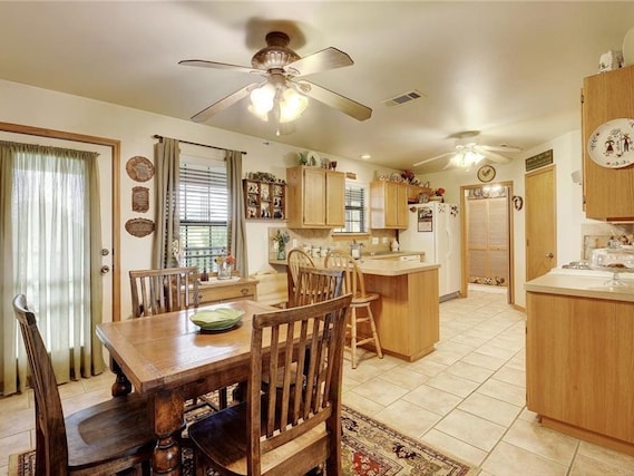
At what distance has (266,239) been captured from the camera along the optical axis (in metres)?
4.28

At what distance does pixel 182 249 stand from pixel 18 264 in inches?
52.5

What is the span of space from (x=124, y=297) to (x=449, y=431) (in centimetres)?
300

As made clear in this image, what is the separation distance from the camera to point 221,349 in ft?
4.65

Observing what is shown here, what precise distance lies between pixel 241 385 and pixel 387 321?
173cm

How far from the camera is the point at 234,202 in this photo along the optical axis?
3808 millimetres

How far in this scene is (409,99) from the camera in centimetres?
308

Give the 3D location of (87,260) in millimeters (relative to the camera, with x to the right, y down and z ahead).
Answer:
(-2059, 200, 2917)

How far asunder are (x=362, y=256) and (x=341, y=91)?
3028mm

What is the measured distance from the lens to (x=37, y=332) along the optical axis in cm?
108

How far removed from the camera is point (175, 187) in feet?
11.2

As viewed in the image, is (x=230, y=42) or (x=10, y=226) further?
(x=10, y=226)

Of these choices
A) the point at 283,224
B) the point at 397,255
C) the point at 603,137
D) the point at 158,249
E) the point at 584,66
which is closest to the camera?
the point at 603,137

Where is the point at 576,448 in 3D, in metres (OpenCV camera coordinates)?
(1.51, 1.23, 1.94)

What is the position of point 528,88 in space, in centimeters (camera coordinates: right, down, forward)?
(184, -130, 288)

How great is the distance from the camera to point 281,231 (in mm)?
4436

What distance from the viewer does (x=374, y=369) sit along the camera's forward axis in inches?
120

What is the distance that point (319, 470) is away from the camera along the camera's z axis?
1.52 meters

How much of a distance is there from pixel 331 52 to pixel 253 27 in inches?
26.0

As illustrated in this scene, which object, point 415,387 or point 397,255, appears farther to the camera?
point 397,255

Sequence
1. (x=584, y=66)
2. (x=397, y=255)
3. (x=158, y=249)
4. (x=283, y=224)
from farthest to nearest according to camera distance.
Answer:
(x=397, y=255) > (x=283, y=224) > (x=158, y=249) > (x=584, y=66)

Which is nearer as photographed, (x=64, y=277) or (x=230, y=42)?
(x=230, y=42)

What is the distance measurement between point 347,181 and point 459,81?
292cm
